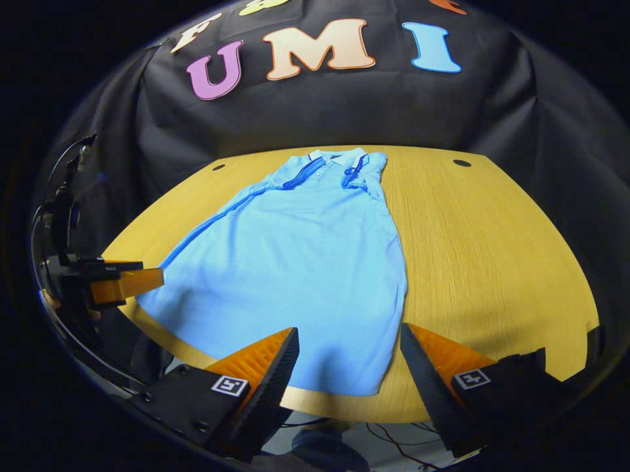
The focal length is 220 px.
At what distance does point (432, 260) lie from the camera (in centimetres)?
22.1

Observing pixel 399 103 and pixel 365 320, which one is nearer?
pixel 365 320

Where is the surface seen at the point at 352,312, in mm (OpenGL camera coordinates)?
(35, -86, -194)

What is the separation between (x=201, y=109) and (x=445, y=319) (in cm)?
99.1

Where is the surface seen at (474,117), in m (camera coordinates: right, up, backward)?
(0.508, 0.469, -0.434)

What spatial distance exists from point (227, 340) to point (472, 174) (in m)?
0.596

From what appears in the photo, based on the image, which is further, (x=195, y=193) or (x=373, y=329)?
(x=195, y=193)

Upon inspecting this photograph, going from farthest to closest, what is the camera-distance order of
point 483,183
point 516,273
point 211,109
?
point 211,109, point 483,183, point 516,273

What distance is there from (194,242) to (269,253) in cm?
16.8

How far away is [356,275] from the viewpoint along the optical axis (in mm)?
229

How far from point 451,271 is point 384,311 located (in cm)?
9.9

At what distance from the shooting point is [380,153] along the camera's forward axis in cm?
48.6

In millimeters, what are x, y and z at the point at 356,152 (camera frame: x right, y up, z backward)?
(105, 262, -527)

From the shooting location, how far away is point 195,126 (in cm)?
64.3

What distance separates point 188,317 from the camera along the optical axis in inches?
8.54

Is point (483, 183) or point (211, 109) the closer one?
point (483, 183)

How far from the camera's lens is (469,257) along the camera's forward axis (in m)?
0.211

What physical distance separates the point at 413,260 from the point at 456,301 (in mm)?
77

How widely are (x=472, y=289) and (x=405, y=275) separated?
8.3cm

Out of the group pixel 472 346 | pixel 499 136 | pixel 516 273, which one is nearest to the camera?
pixel 472 346

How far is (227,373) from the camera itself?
78 millimetres

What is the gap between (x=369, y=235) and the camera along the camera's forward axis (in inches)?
10.79

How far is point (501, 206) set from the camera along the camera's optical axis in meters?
0.273
